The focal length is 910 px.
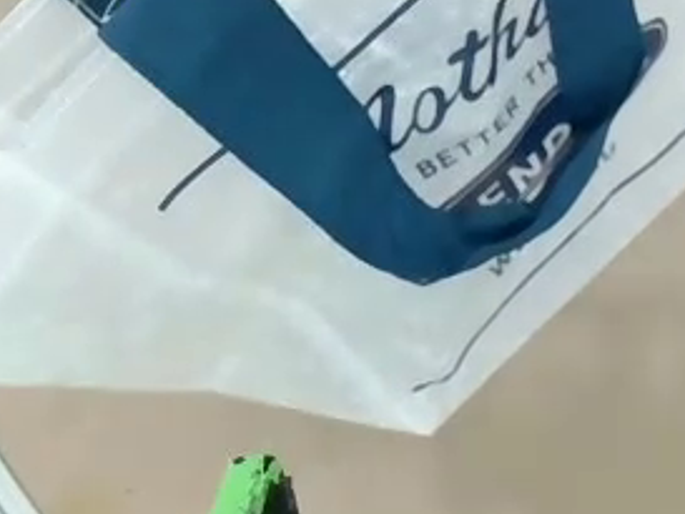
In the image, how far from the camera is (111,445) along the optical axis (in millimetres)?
490

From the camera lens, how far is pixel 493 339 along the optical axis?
43.0 centimetres

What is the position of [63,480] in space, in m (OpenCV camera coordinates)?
(-0.160, 0.125, 0.491)

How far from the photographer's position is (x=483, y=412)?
1.483 ft

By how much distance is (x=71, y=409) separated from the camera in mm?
500

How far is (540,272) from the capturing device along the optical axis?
41.4 cm

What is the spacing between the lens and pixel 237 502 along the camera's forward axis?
128 mm

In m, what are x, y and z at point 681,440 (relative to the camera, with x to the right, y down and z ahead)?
(0.168, 0.093, 0.428)

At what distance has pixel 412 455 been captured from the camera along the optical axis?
1.495 ft

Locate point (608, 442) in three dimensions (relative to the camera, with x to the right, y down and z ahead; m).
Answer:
(0.132, 0.094, 0.436)

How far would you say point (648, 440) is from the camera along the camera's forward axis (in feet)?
1.416

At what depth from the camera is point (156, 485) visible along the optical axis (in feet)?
1.572

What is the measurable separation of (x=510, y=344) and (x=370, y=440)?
88mm
